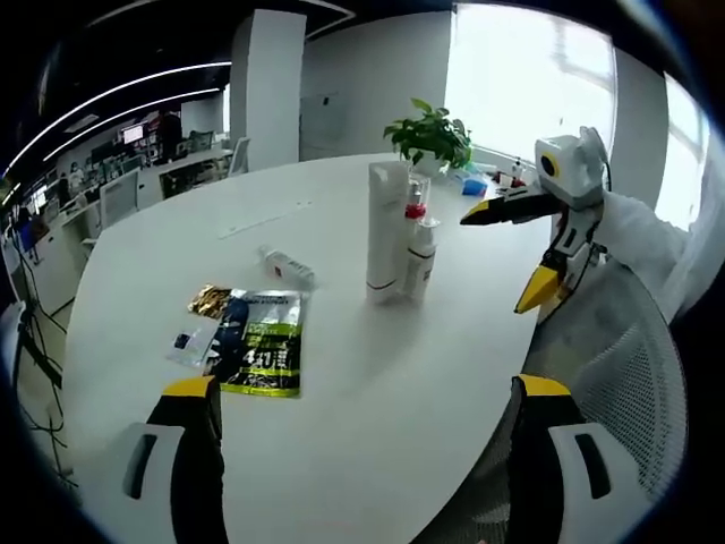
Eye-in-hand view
Operator: Depth of the red collar at (x=415, y=213) from the viewer? In centimetres, please. A rough figure will do.
Robot: roughly 28 cm
Operator: Checking: how far is the white round table at (x=375, y=384) from my camera right now? In centimetres, please. A rough figure will do.
Robot: roughly 23 cm
Operator: Find the distance between the white round table at (x=375, y=384) and the tall white tube at (x=385, y=234). In centimetres, please. A rough figure will do.
Robot: roughly 16 cm
Operator: Measure how far the spot at (x=402, y=256) and the potted plant at (x=428, y=135) are from each other. In centimetres, please. A rough figure will do.
Robot: roughly 79 cm
Operator: camera to the small white spray bottle at (x=423, y=261) longer than camera to the spot at (x=332, y=299)? (Y/N)
Robot: N
Operator: Which is closest to the camera between the gold sachet at (x=210, y=300) and the tall white tube at (x=385, y=234)?
Robot: the tall white tube
Operator: Could you work out the distance between the red collar at (x=415, y=213) and the spot at (x=566, y=265)? In centimetres, please. A rough figure will do.
Robot: roughly 18 cm
